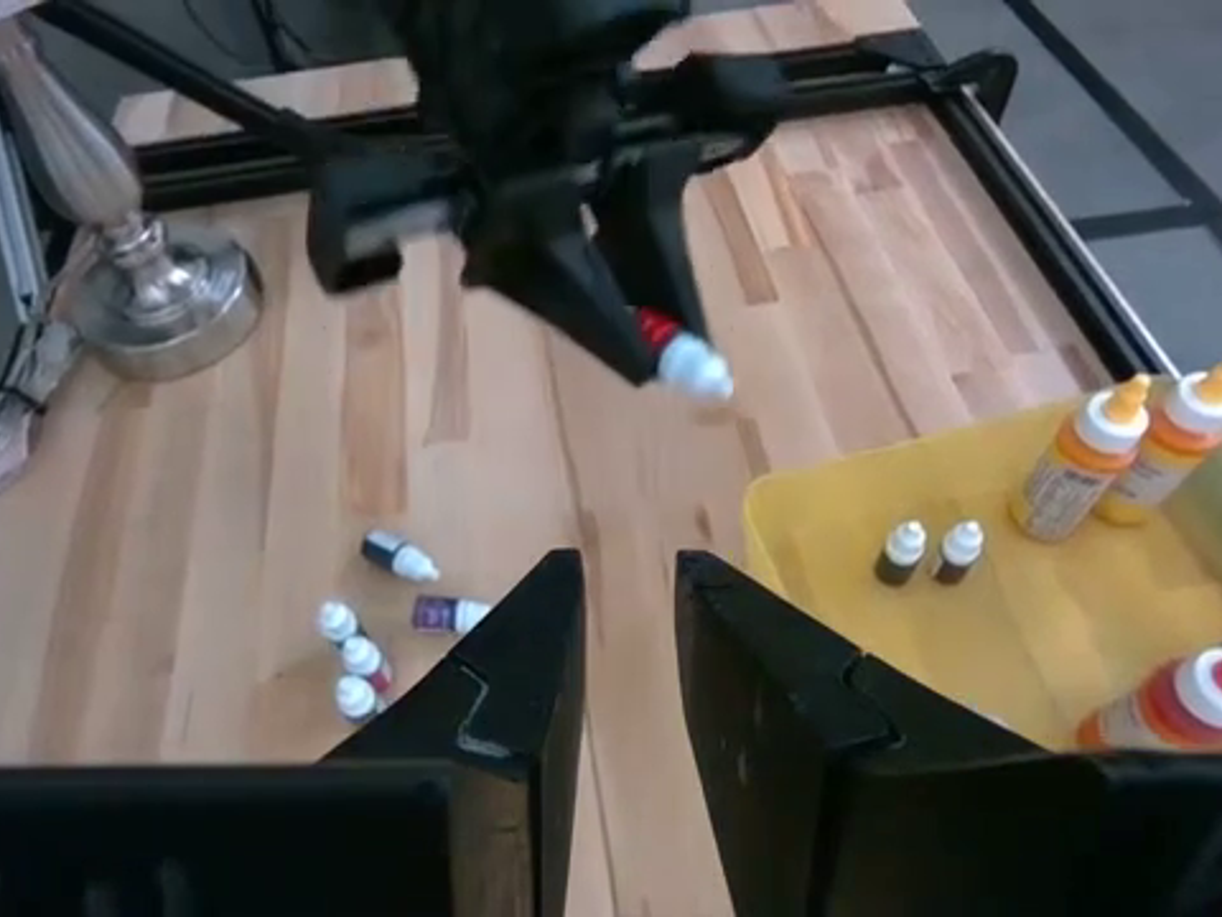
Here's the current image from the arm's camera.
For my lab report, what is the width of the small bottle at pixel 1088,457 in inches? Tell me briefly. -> Something like 1.3 in.
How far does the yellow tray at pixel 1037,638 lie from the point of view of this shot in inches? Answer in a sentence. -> It's 16.8 in away.
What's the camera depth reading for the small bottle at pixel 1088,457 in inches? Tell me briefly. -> Close to 15.7 in.
